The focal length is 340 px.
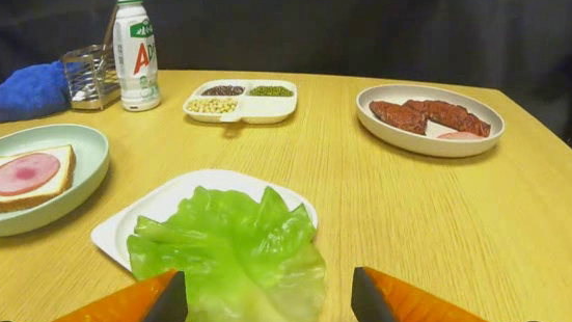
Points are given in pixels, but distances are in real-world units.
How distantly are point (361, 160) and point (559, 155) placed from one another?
0.967 feet

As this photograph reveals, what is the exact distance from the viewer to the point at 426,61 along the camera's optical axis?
628 millimetres

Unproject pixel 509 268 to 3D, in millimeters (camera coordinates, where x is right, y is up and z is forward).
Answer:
(166, -94, 202)

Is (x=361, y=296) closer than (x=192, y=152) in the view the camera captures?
Yes

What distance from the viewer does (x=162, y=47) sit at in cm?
68.3

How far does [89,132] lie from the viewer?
354 millimetres

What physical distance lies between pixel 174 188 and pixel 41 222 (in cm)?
12.7

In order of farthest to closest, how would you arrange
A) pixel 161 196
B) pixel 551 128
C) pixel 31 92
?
pixel 551 128, pixel 31 92, pixel 161 196

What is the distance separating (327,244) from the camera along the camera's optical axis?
0.24 m

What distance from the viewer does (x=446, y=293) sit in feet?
0.63

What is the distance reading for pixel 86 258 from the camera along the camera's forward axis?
0.713ft

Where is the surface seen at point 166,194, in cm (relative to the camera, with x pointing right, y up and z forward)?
(-10.5, -3.5, 28.7)

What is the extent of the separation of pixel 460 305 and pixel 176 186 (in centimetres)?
25.5

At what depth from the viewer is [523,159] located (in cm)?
34.9

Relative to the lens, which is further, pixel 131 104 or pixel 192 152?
pixel 131 104

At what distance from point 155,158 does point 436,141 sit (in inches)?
12.07

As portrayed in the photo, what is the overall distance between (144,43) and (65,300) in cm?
40.9

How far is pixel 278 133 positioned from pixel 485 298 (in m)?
0.31

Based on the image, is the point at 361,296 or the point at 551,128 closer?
the point at 361,296

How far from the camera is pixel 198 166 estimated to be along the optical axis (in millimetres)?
347

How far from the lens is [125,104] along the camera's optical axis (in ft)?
1.60

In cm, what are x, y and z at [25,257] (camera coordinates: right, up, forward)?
(-20.9, -9.4, 20.5)

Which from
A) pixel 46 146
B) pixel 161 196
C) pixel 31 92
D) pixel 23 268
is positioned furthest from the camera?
pixel 31 92
